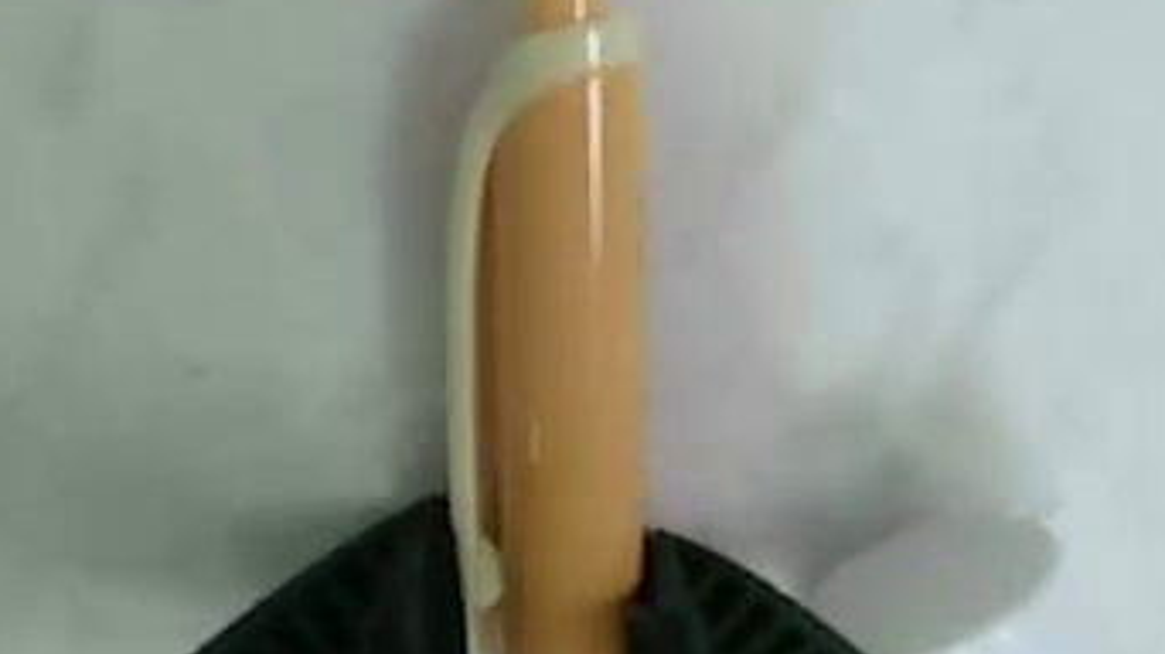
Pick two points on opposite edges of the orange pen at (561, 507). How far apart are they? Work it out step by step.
Actual size ≈ 1.5 cm
Edge pixels: (454, 507), (642, 507)
Size in pixels = 642 - 454 = 188 px
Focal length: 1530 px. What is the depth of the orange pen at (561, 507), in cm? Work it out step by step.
Depth = focal length · actual size / size in pixels = 1530 · 1.5 / 188 = 12.2 cm
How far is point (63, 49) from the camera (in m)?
0.12
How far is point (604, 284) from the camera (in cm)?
12.2
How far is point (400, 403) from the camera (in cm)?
12.5
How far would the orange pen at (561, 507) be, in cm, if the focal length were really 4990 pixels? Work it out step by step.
Depth = focal length · actual size / size in pixels = 4990 · 1.5 / 188 = 39.8 cm
